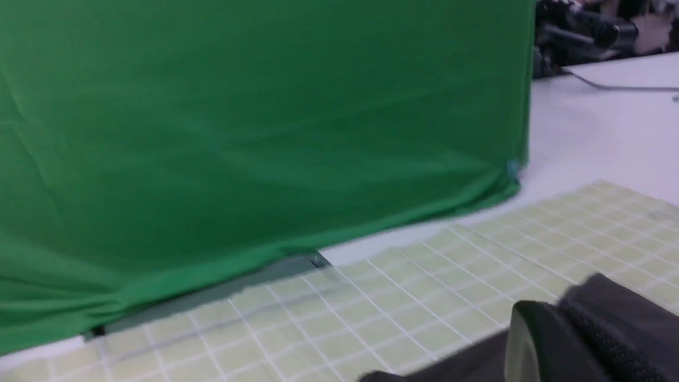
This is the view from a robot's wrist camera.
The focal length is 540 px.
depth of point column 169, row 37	56.3 cm
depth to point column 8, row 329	56.4 cm
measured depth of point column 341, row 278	66.5 cm
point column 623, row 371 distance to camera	8.9 cm
